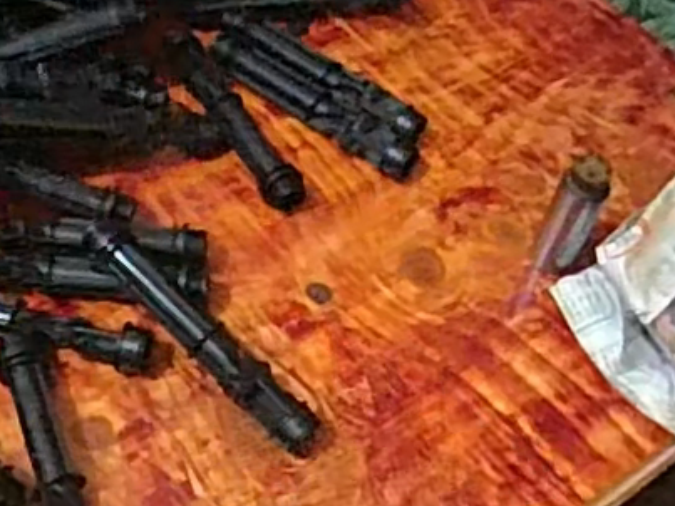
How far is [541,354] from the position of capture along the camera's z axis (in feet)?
1.73

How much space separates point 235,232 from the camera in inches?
21.64

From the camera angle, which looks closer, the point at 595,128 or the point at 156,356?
the point at 156,356

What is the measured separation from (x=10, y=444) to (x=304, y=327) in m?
0.15

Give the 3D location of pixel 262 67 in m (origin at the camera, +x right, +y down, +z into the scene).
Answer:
(-0.046, -0.113, 0.617)

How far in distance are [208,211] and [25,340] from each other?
5.15 inches

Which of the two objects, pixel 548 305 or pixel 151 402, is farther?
pixel 548 305

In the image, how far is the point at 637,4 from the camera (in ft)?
2.56

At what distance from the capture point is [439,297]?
54.3cm

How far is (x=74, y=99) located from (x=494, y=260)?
0.813ft

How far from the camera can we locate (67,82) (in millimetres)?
553

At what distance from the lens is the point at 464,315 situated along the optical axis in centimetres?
53.8

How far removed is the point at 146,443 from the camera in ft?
1.54

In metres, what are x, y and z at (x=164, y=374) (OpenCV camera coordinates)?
(-0.084, 0.059, 0.491)

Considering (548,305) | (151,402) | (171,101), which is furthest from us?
(171,101)

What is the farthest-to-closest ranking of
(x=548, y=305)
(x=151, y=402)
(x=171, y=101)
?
(x=171, y=101) > (x=548, y=305) > (x=151, y=402)

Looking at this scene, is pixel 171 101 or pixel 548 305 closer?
pixel 548 305

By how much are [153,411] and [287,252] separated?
119 mm

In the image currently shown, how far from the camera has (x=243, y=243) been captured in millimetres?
546

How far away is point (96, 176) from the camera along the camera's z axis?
0.57 metres

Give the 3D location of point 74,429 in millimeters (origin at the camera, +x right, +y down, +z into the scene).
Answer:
(-124, 83, 472)

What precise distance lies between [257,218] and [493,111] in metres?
0.17

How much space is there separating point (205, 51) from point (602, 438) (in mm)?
322
